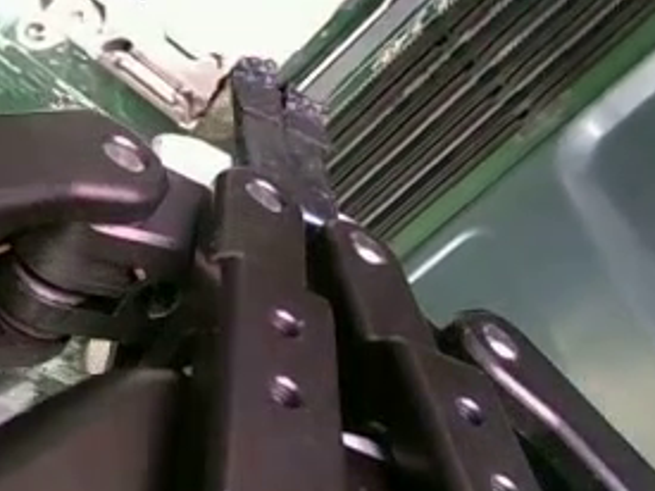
In terms of distance to the camera, between pixel (136, 399) and pixel (139, 225) the larger belongs to pixel (139, 225).
In terms of distance to the camera, between pixel (184, 446) and pixel (589, 485) the larger belongs to pixel (589, 485).
In terms of distance to the camera, between pixel (513, 44) and pixel (589, 475) the larger belongs to pixel (513, 44).
Measured in 3D, the distance from pixel (589, 475) to pixel (184, 446) is 50 millimetres.
The estimated depth of pixel (179, 368) from the camera is 94 millimetres.
The real-world distance between pixel (136, 399) and pixel (513, 44) is approximately 180 millimetres.
